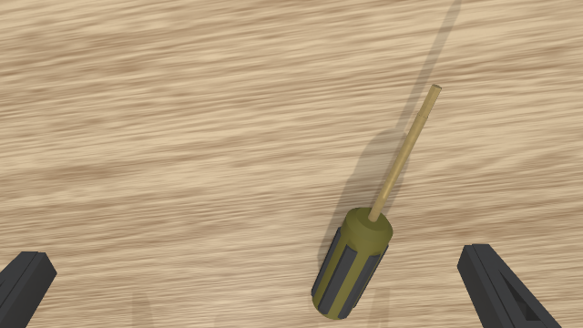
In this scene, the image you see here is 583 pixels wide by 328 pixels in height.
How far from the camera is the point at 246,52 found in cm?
12.3

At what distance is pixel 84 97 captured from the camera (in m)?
0.132

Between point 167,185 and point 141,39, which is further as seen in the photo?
point 167,185

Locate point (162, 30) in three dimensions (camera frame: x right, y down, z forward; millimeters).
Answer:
(-39, -41, 119)

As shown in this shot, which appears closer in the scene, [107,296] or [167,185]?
[167,185]

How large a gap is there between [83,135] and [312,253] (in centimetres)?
10.4

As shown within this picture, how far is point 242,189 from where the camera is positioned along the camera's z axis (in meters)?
0.154

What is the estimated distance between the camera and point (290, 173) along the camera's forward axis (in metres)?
0.149

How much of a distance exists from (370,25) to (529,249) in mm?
126

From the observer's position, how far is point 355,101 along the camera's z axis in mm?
132

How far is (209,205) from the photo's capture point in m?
0.159

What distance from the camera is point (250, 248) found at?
0.173m

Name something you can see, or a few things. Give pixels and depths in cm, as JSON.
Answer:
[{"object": "screwdriver", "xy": [363, 238], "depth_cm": 14.3}]

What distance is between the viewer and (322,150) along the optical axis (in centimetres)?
14.3

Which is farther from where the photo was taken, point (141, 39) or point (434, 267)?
point (434, 267)

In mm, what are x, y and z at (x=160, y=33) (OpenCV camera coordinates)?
(-40, -40, 119)

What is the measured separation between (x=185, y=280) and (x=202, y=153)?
0.074 meters

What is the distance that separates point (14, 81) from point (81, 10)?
0.121 feet
